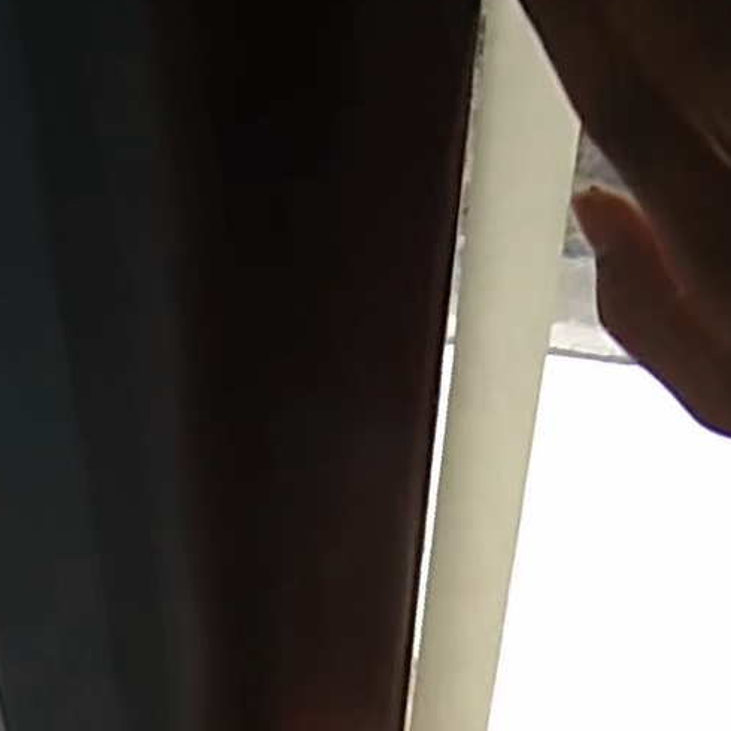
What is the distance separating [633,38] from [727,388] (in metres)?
0.082

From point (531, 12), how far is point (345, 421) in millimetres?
118

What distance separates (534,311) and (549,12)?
7.1 cm

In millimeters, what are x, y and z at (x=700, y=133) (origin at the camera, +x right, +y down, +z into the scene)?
(69, -48, 216)

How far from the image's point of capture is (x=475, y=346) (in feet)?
0.883

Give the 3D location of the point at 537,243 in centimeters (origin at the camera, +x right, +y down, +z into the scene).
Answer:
(4.1, -2.9, 25.6)

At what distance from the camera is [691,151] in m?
0.218

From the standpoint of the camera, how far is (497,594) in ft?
0.967

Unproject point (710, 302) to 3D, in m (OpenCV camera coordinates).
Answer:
(0.075, -0.014, 0.227)

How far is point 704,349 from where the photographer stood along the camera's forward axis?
0.783 ft

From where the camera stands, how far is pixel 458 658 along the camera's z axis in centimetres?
30.6

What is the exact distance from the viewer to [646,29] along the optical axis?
21.6 cm

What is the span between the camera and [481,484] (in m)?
0.284

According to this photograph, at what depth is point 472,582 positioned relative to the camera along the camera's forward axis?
0.295 meters

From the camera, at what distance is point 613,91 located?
0.225 metres
